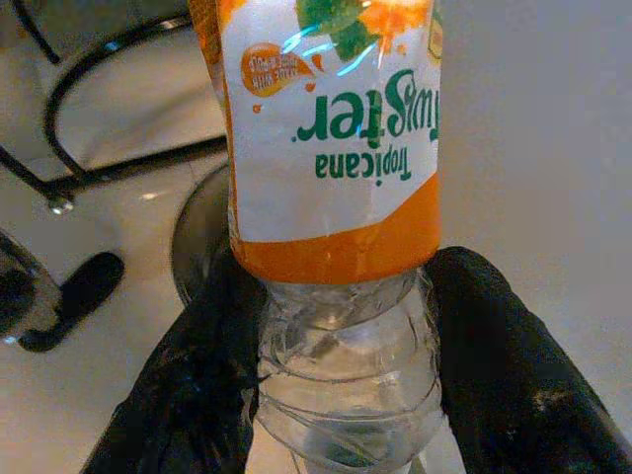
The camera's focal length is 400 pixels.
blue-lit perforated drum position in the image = Blue-lit perforated drum not visible.
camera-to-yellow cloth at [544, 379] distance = Not in view.
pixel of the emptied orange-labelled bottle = [331, 138]
